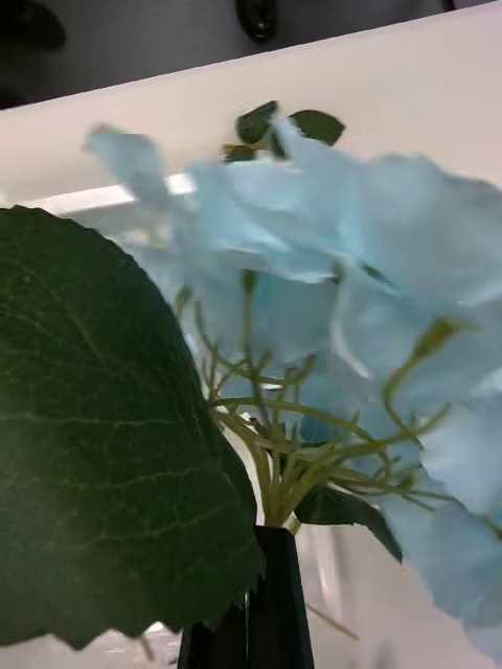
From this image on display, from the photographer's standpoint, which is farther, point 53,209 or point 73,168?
point 73,168

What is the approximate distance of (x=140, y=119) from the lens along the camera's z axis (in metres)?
0.398

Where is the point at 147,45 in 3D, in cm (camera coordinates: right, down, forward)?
(-29.8, -85.7, 119.9)

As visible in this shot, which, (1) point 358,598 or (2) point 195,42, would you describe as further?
(2) point 195,42

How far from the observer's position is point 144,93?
1.313 feet

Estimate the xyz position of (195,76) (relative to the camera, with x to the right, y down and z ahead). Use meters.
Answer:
(-0.053, -0.254, 0.400)

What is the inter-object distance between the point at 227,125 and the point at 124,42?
3.626ft

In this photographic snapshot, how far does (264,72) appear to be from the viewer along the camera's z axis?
397 mm

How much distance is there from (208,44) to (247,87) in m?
1.012

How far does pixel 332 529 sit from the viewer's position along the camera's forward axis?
1.170ft

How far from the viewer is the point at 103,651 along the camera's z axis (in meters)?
0.341

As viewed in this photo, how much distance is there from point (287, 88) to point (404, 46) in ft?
0.396

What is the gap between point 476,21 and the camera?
39.3 cm

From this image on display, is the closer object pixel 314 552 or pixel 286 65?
pixel 314 552

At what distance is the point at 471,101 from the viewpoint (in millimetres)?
386

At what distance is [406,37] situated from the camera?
0.395 meters

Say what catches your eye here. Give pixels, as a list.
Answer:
- blue flower [344,303]

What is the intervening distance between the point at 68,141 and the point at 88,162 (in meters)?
0.031
